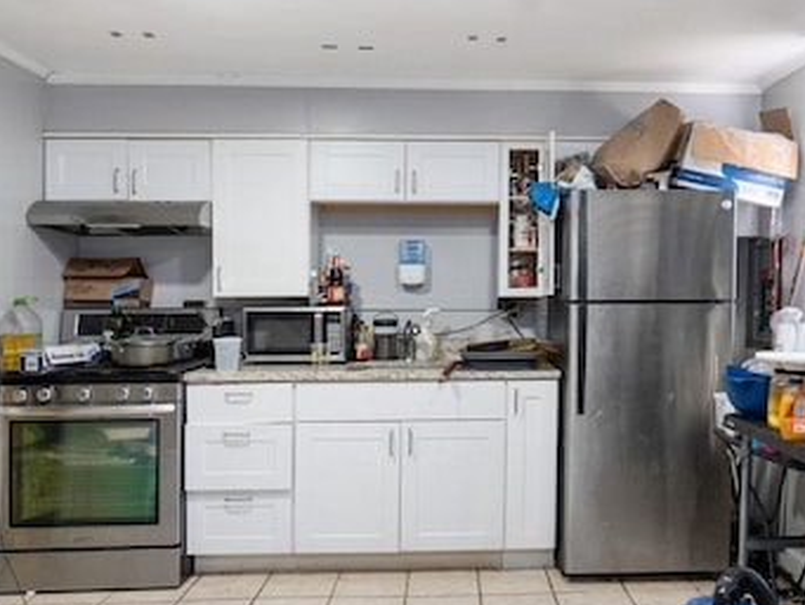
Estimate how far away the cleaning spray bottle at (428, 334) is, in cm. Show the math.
Edge pixels: (428, 307), (426, 362)
True size ~ 28.8 cm
Size in the image = sqrt((428 - 426)**2 + (362 - 307)**2) = 55 px
Focal length ~ 730 px
Depth = focal length * true size / size in the image = 730 * 28.8 / 55 = 382.3 cm
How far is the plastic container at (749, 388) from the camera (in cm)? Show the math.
Edge pixels: (745, 364), (745, 417)
True size ~ 16.7 cm
Size in the image = 417 - 364 = 53 px
Depth = focal length * true size / size in the image = 730 * 16.7 / 53 = 230.0 cm
